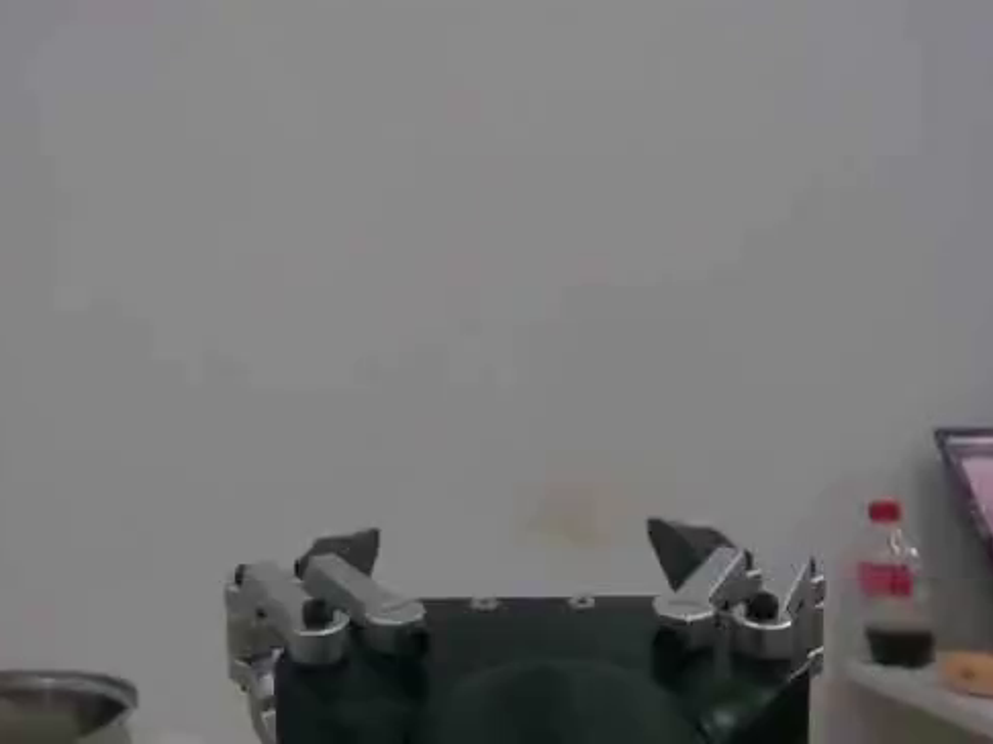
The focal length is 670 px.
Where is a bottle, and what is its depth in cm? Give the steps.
Location: (895, 595)
Opposite edges: (880, 499), (902, 665)
Size in pixels = √((902 − 880)² + (665 − 499)²) = 167 px
True size ≈ 17.3 cm
Depth = focal length × true size ÷ size in pixels = 670 × 17.3 ÷ 167 = 69.4 cm
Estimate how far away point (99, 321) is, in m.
0.68
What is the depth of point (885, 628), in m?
0.70
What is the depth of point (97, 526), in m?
0.67
